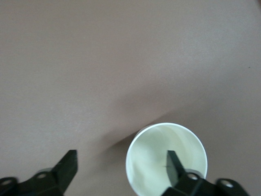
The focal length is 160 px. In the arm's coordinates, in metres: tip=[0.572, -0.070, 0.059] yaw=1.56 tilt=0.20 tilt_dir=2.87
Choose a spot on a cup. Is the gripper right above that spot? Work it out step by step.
Cup: at (155, 163)
Where the gripper would land: (122, 147)
Error right in the image ≈ 0.046 m
Error up in the image ≈ -0.024 m
Image right, in the arm's axes = (cos(yaw), sin(yaw)) = (cos(1.56), sin(1.56)) = (0.011, 1.000)
Image up, in the arm's axes = (-sin(yaw), cos(yaw)) = (-1.000, 0.011)
Move = error right × image right + error up × image up = 0.046 × (0.011, 1.000) + (-0.024) × (-1.000, 0.011) = (0.025, 0.046) m
New position = tip + move = (0.572, -0.070) + (0.025, 0.046) = (0.597, -0.024) m
Length of the move = √(0.025² + 0.046²) = 0.052 m
Lined up (within 0.02 m)? 0.052 ≥ 0.02, so no
